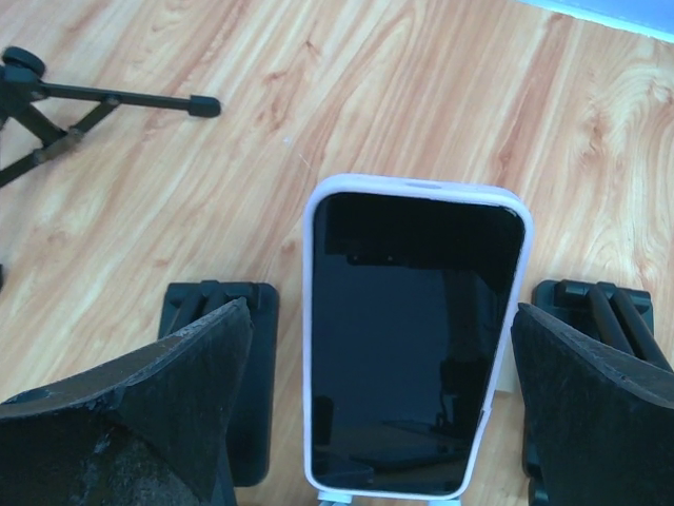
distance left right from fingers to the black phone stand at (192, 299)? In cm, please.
Left: 10.6 cm
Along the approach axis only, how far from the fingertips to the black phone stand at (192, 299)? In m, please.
0.060 m
